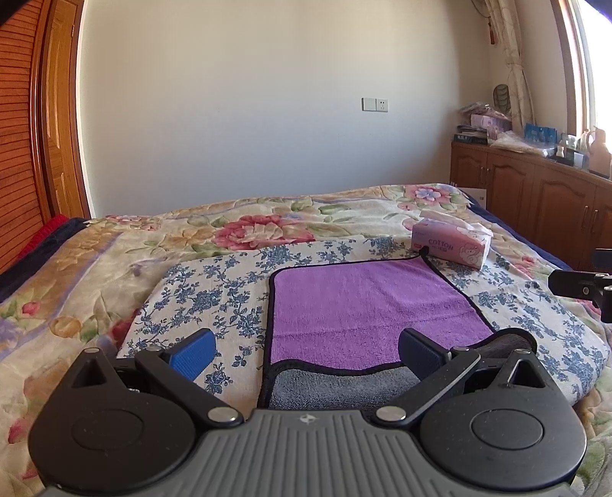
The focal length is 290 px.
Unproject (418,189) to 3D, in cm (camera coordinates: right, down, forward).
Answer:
(41.6, -28.7, 100.2)

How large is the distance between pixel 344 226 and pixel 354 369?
0.537m

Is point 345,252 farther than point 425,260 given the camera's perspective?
Yes

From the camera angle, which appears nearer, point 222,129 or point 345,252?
point 345,252

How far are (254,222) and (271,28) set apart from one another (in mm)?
1327

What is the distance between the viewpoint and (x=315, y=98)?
57.44 inches

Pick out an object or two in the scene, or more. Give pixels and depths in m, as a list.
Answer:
- blue-flowered cloth (214, 291): 0.438 m
- floral blanket (268, 222): 0.794 m
- pink tissue pack (451, 241): 0.482 m
- purple towel (367, 310): 0.367 m
- grey underside (344, 388): 0.232 m

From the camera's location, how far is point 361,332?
32.8cm

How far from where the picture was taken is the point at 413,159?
5.548 ft

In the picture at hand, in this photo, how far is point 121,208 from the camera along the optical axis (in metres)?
1.548

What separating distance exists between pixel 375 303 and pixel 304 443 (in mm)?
343

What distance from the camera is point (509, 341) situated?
244 millimetres

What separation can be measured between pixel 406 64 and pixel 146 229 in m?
1.732

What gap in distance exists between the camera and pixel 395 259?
1.719 feet

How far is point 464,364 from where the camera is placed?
8.0 centimetres

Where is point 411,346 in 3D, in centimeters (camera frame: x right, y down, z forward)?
(4.7, 3.8, 12.2)

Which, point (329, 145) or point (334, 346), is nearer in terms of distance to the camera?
point (334, 346)

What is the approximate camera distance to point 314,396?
219mm
